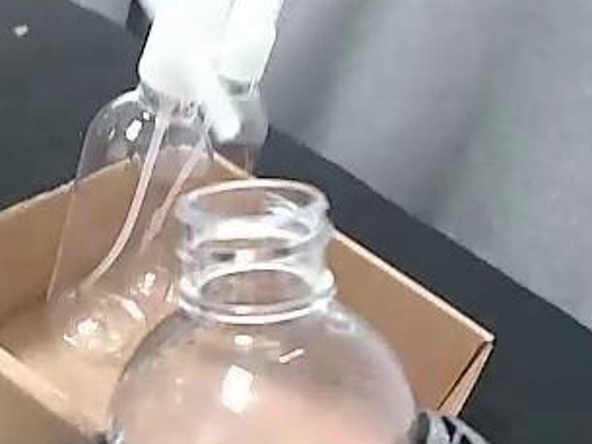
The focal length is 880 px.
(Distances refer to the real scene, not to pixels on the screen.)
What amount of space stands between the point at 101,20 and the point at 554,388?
33.5 centimetres

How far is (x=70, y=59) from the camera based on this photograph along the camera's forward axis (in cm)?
48.2

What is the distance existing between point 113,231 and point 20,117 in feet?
0.451

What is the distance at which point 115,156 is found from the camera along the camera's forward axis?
29.1cm

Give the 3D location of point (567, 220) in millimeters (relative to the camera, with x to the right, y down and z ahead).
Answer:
(190, -1, 619)

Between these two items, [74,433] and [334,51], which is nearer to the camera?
[74,433]

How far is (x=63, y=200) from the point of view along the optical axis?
32.2 cm

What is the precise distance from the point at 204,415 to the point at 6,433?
0.152 metres

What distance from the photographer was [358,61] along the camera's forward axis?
62.3 cm

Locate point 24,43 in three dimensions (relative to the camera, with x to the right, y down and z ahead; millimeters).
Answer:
(-143, -93, 477)

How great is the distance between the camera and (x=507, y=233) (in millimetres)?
636

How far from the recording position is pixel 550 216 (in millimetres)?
621

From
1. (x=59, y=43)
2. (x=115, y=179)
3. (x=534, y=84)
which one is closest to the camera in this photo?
(x=115, y=179)

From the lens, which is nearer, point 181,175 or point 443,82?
point 181,175

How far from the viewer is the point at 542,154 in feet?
1.992

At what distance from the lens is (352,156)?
25.56 inches

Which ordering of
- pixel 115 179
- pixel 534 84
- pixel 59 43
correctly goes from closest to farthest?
pixel 115 179, pixel 59 43, pixel 534 84

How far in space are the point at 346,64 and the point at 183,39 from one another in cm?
36.3

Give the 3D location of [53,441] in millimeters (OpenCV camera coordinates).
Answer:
(-65, 59, 232)

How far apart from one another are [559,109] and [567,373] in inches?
9.74

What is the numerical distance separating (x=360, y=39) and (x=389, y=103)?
48 mm

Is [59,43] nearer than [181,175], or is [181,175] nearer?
[181,175]

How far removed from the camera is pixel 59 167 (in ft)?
1.311
